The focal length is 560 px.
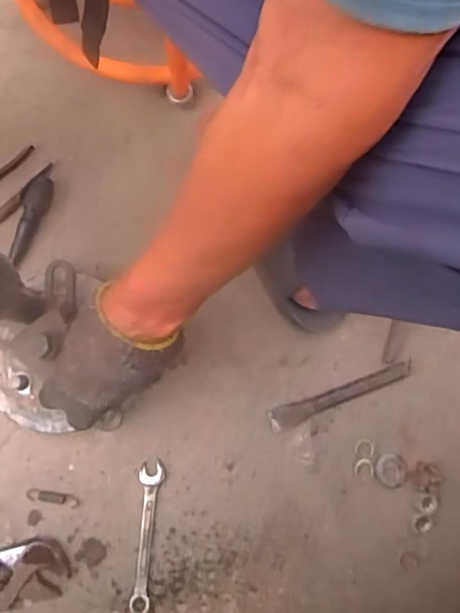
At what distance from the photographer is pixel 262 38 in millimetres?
253

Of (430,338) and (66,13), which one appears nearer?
(66,13)

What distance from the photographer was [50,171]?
64.5 centimetres

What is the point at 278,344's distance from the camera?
636mm

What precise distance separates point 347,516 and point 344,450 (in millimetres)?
67

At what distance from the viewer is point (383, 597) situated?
1.975 ft

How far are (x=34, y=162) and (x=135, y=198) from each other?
12.6cm

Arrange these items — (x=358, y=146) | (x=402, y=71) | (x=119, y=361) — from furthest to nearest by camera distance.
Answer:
(x=119, y=361) > (x=358, y=146) > (x=402, y=71)

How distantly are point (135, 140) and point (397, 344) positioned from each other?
39.3 cm

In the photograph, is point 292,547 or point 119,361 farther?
point 292,547

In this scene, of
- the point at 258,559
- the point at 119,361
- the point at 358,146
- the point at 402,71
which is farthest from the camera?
the point at 258,559

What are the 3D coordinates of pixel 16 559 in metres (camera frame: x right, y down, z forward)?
(-0.218, 0.256, 0.588)

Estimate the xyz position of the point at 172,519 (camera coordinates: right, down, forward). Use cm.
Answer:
(-6.0, 22.4, 60.9)

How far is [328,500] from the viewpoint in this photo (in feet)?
2.03

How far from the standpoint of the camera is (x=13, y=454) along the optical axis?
2.004 feet

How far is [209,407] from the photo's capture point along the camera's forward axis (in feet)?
2.07

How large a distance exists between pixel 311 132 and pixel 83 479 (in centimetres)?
48.9

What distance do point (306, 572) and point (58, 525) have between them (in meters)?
0.26

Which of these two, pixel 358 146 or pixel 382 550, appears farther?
pixel 382 550

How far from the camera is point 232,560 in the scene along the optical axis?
1.982 ft

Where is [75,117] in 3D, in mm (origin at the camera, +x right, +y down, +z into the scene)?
(-188, -230, 661)

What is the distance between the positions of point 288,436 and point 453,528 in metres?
0.20

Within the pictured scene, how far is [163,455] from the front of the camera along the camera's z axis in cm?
62.0
